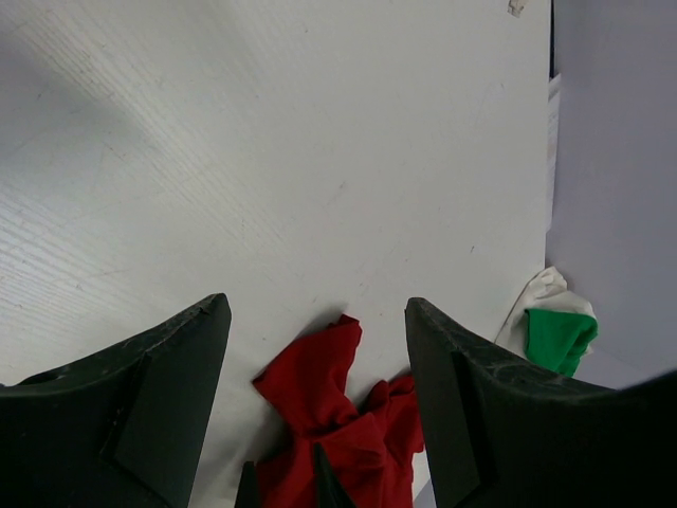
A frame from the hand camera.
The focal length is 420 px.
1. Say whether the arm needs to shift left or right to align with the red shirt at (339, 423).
right
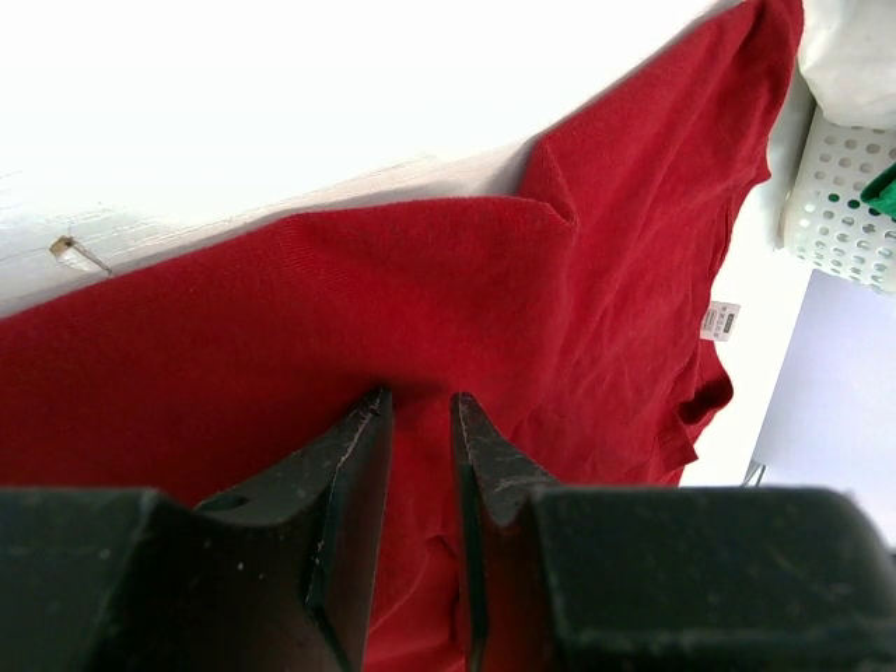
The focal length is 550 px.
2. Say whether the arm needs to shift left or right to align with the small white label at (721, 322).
right
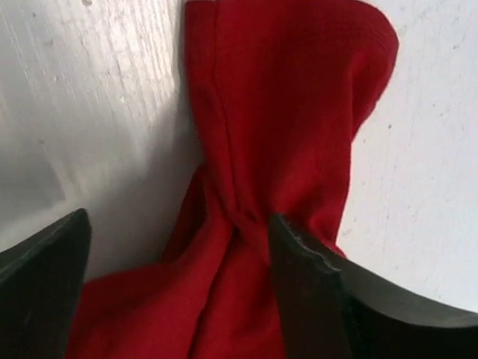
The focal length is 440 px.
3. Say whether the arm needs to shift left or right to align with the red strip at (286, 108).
right
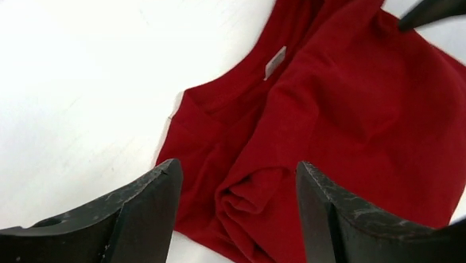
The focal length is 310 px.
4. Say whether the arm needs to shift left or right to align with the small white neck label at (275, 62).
right
